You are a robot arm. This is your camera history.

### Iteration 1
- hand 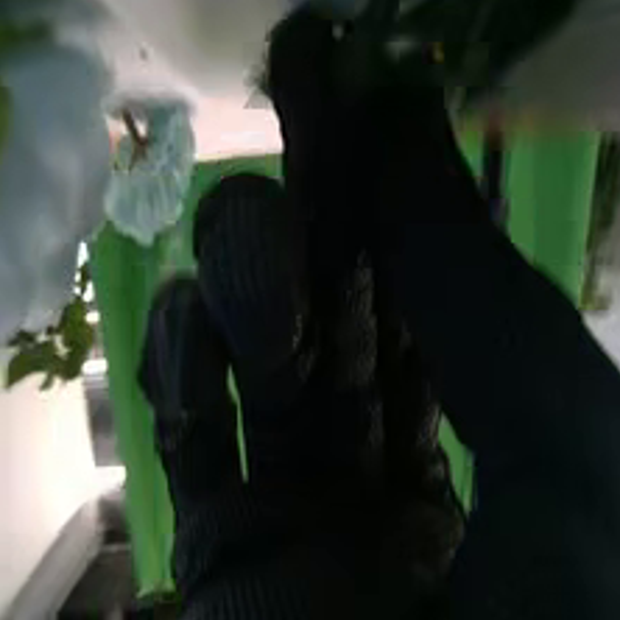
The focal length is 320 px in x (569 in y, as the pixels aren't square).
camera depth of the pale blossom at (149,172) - 0.4 feet
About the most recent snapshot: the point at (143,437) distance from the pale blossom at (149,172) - 4.6 feet

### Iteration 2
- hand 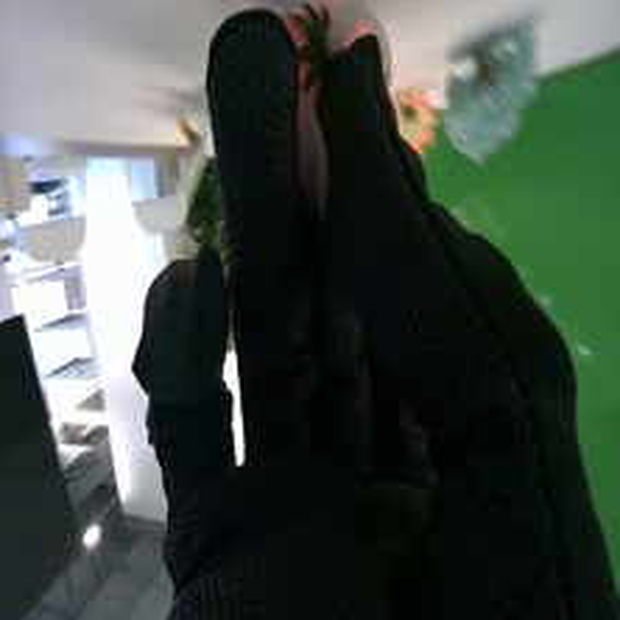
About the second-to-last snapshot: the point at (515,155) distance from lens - 3.8 feet
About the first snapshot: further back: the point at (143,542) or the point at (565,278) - the point at (143,542)

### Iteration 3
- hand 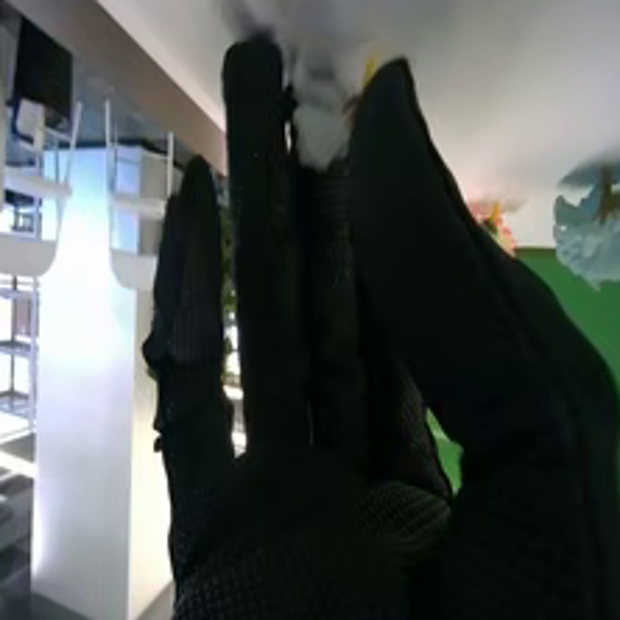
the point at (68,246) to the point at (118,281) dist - 2.0 feet
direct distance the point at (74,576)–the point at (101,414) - 2.9 feet

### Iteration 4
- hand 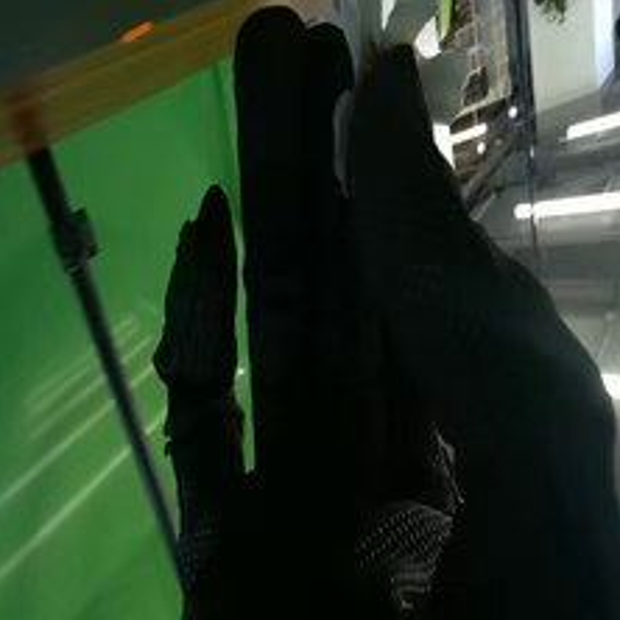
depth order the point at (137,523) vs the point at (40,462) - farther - the point at (137,523)
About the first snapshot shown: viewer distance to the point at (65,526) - 10.7 feet

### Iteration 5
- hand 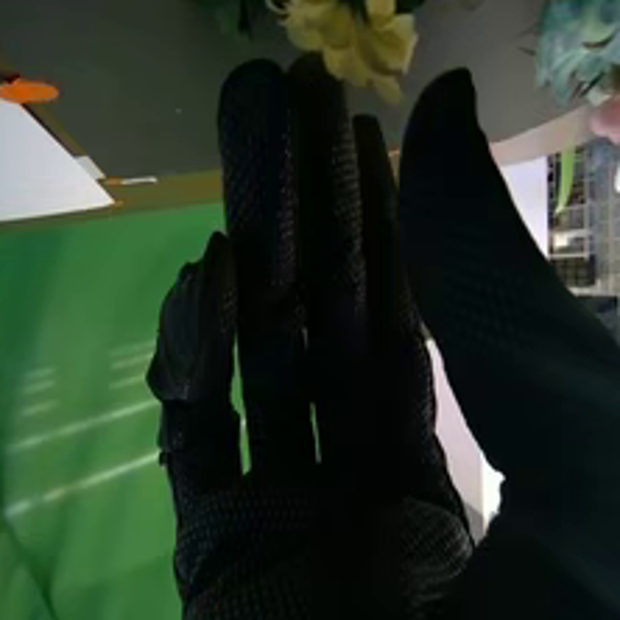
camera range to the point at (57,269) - 3.6 feet
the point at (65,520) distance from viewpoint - 3.7 feet
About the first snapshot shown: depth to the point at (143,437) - 4.4 feet
